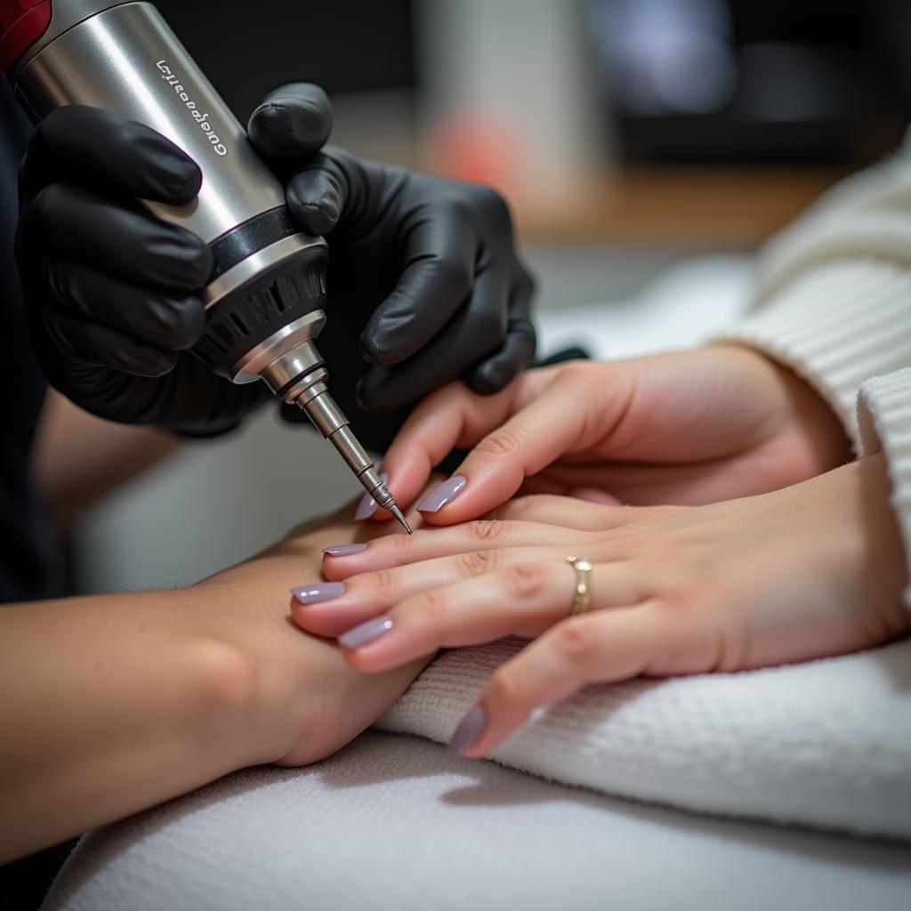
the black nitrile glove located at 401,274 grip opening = 11 centimetres
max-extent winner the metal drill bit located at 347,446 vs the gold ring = the metal drill bit
